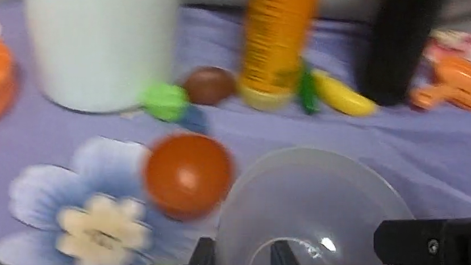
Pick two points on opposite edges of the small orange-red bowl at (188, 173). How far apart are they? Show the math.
Physical size ≈ 6.4 cm
Edge pixels: (188, 132), (188, 220)
Size in the image = 220 − 132 = 88 px
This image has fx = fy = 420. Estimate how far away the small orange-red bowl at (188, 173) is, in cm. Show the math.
Depth = focal length × physical size / size in the image = 420 × 6.4 / 88 = 30.5 cm
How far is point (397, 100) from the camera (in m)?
0.41
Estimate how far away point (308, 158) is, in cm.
16.3
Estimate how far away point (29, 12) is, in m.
0.31
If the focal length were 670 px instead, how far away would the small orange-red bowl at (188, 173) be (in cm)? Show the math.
Depth = focal length × physical size / size in the image = 670 × 6.4 / 88 = 48.7 cm
